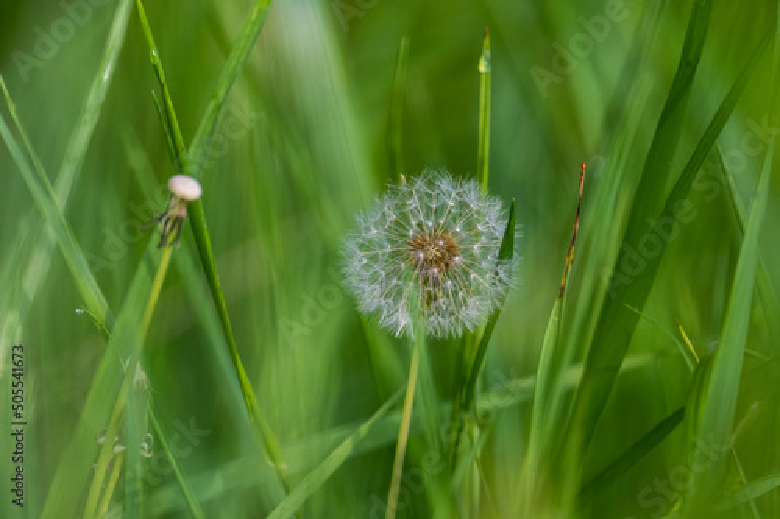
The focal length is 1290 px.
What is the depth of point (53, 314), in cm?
34.7
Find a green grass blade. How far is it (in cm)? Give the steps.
Location: (553, 367)
Edge pixels: (531, 491), (584, 164)
Apparent span = √((584 - 531)² + (491 - 164)²) = 331 px
Actual span ≈ 7.8 cm
Depth = focal length × actual span / apparent span = 1290 × 7.8 / 331 = 30.4 cm
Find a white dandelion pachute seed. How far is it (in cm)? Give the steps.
Location: (429, 257)
Edge pixels: (356, 300), (504, 212)
Apparent span = √((504 - 356)² + (300 - 212)²) = 172 px
Actual span ≈ 4.4 cm
Depth = focal length × actual span / apparent span = 1290 × 4.4 / 172 = 33.0 cm
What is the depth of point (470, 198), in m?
0.34
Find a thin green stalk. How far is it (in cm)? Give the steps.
Location: (478, 354)
Edge pixels: (450, 466), (512, 198)
Apparent span = √((512 - 450)² + (466 - 198)²) = 275 px
Actual span ≈ 6.7 cm
Depth = focal length × actual span / apparent span = 1290 × 6.7 / 275 = 31.4 cm
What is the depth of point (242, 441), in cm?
33.4
